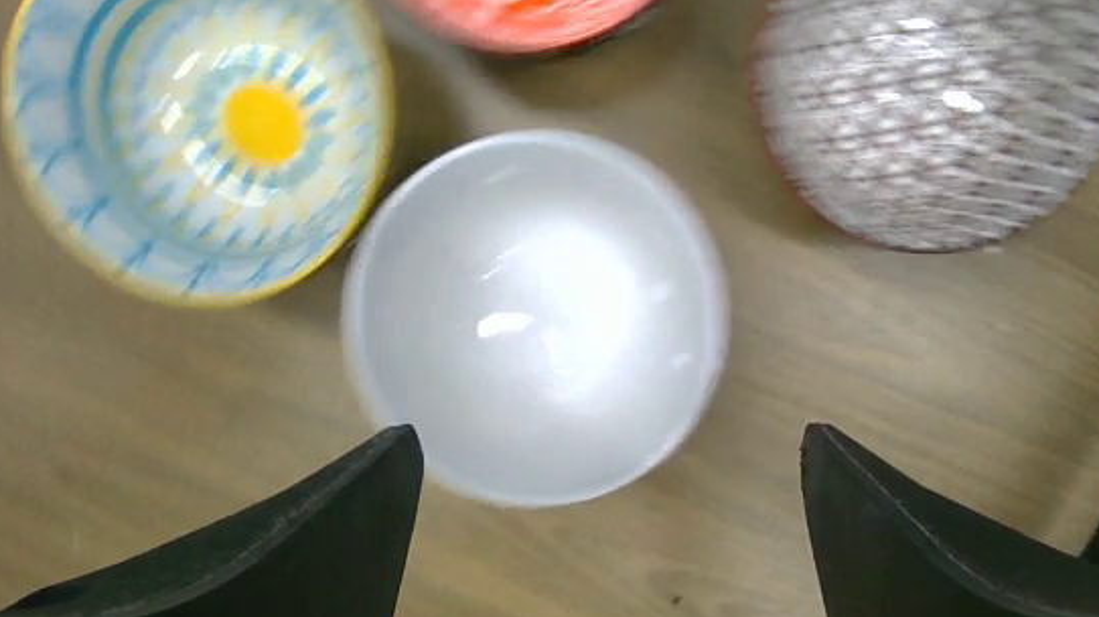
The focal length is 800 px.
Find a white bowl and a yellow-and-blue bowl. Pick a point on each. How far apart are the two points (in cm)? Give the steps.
White bowl: at (538, 301), depth ≈ 30.9 cm
Yellow-and-blue bowl: at (199, 108), depth ≈ 29.4 cm
Difference across the image ≈ 14.4 cm
Depth difference = 30.9 − 29.4 = 1.5 cm
Distance = √(difference across the image² + depth difference²) = √(14.4² + 1.5²) = 14.5 cm
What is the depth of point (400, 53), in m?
0.324
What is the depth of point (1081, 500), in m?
0.340
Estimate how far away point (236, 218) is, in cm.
29.7
